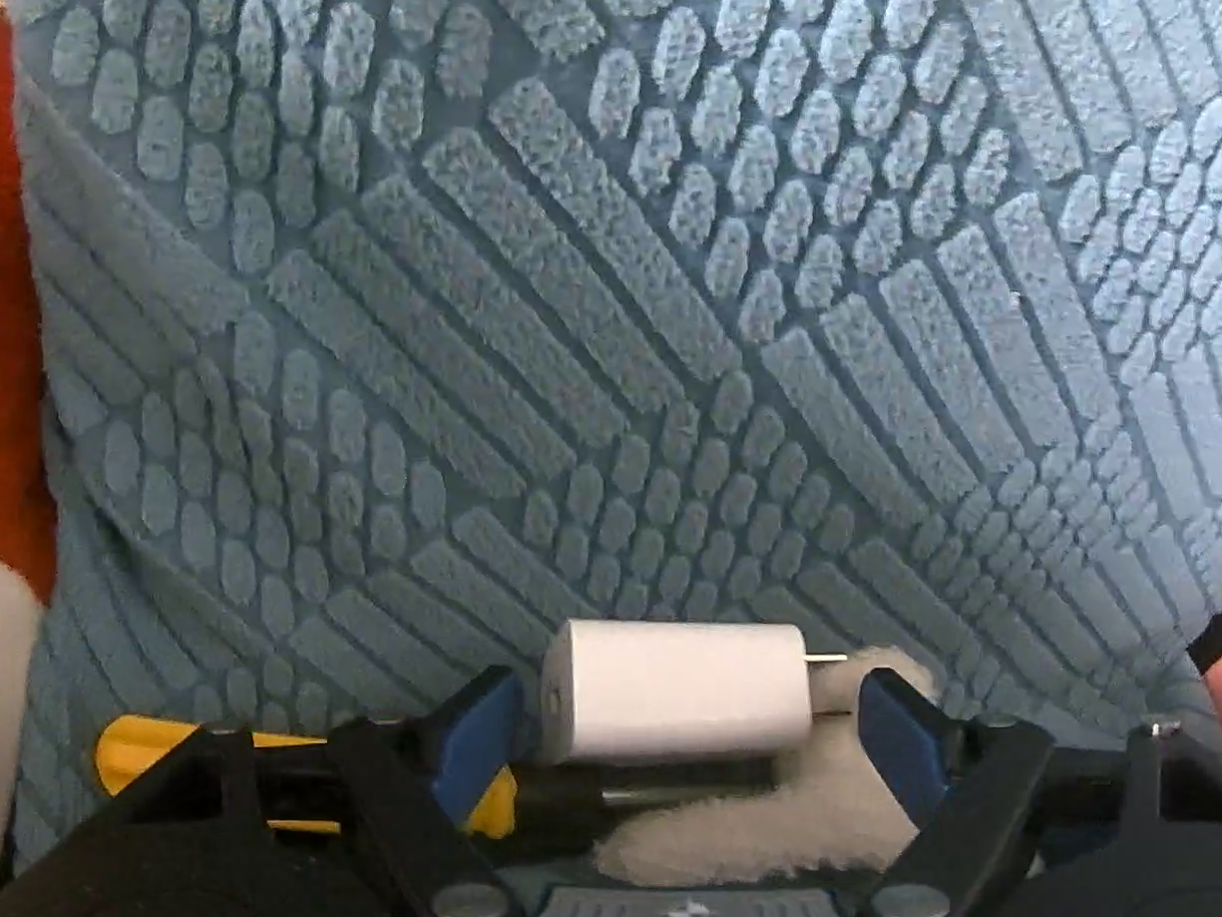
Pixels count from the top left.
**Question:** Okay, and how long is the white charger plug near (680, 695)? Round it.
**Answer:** 5 cm.

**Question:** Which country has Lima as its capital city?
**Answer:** Peru

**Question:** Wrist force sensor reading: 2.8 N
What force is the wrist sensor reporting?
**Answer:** 2.8 N

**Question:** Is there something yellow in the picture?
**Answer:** Yes, there is.

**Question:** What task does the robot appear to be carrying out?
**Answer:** It seems to be picking up a small white block-shaped object from a patterned fabric.

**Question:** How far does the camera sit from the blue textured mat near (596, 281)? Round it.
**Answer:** It's 11 cm away.

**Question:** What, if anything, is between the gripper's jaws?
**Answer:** A white boxy object with a thin prong sticking out of one end is between the jaws.

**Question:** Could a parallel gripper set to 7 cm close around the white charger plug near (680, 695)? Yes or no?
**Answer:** yes

